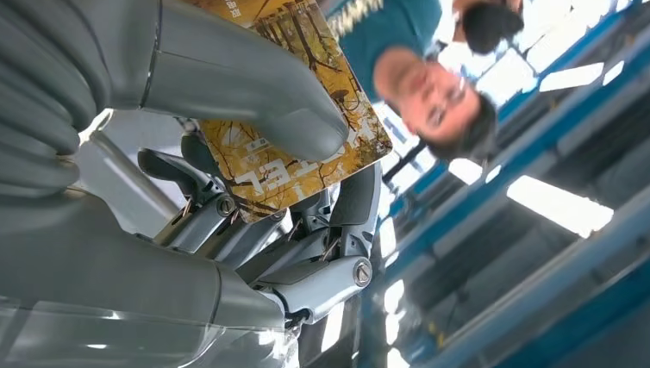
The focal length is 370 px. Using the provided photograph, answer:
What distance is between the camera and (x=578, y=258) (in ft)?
6.99

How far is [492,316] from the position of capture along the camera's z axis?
89.01 inches

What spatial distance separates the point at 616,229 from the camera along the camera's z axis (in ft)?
6.79

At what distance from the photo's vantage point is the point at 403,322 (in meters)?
2.27

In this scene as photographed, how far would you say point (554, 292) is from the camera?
2183 mm

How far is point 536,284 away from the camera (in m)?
2.20

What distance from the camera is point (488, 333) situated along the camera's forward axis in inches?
89.48

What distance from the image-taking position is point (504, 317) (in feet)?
7.37
